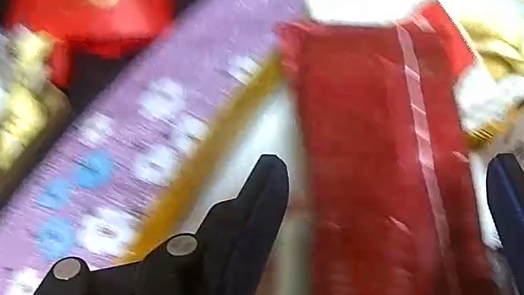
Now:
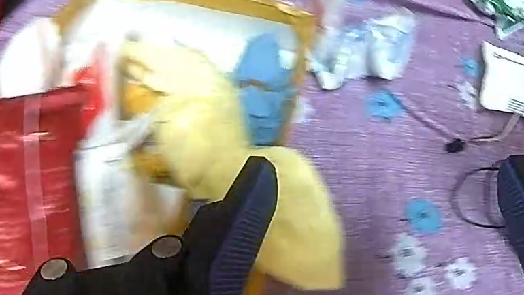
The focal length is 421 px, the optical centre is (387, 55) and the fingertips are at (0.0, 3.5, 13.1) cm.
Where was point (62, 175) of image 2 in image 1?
[446, 119]
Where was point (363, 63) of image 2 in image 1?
out of view
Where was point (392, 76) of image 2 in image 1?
out of view
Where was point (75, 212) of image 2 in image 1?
[465, 160]
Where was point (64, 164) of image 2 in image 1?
[447, 107]
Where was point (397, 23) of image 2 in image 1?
out of view
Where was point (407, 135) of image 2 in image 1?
out of view
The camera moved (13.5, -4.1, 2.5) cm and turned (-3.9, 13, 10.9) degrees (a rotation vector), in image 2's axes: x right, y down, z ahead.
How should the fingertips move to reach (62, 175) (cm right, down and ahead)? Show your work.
Same point in image 1: (446, 119)
Lens distortion: too large to triangulate
Depth ≈ 14.0 cm
Right of the camera ≈ -14.5 cm
Down from the camera ≈ 5.3 cm
Offset = (right, down, depth) - fingertips = (-14.5, 5.3, 14.0) - (0.0, 3.5, 13.1) = (-14.5, 1.8, 0.9) cm
If I closed now, would that point be between the fingertips? no
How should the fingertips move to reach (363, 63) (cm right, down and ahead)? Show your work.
Same point in image 1: out of view, so can't triangulate
Depth ≈ 28.8 cm
Right of the camera = (x - centre x) * depth / focal length = (363 - 387) * 28.8 / 421 = -1.6 cm
Down from the camera = (y - centre y) * depth / focal length = (63 - 55) * 28.8 / 421 = 0.5 cm
Offset = (right, down, depth) - fingertips = (-1.6, 0.5, 28.8) - (0.0, 3.5, 13.1) = (-1.6, -3.0, 15.7) cm
If I closed now, would that point be between the fingertips? no
